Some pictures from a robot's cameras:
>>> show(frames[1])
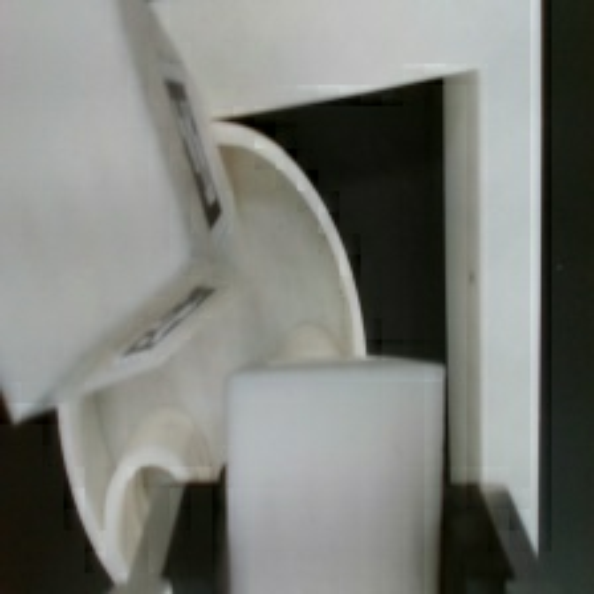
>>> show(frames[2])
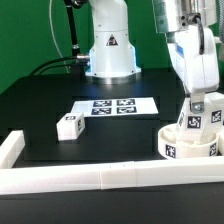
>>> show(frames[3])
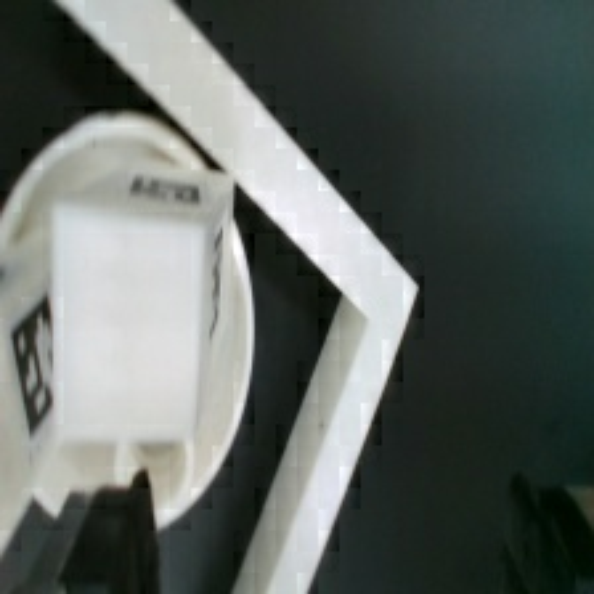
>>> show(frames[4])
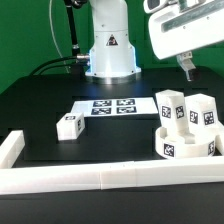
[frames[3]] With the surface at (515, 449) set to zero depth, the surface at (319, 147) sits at -7.9 cm.
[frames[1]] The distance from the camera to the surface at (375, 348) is 16.9 cm.
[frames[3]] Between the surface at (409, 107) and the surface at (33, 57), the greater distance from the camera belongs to the surface at (409, 107).
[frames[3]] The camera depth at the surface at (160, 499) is 18.7 cm.
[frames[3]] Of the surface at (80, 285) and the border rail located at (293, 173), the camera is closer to the surface at (80, 285).
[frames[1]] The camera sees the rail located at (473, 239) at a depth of 13.9 cm.
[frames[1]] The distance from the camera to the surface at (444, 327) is 16.9 cm.
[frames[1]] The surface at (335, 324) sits 15.4 cm from the camera.
